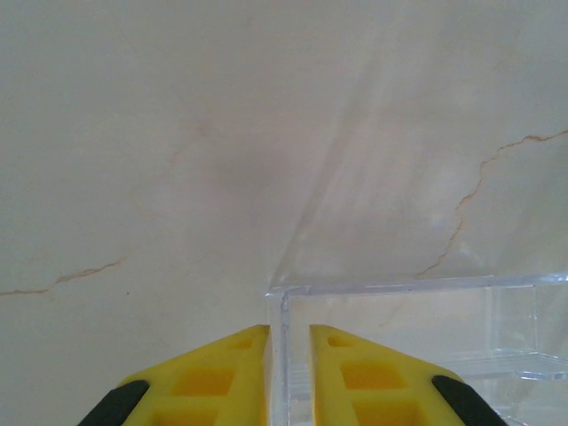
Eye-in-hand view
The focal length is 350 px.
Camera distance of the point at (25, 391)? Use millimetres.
I'd say 146 millimetres.
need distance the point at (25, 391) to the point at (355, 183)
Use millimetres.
165 millimetres or so.
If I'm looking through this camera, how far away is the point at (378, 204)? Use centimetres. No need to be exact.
Depth: 15 centimetres.
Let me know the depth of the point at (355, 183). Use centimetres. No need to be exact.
Depth: 15 centimetres.
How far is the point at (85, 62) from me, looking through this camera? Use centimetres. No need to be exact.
It's roughly 13 centimetres from the lens.
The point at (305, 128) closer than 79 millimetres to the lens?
No.
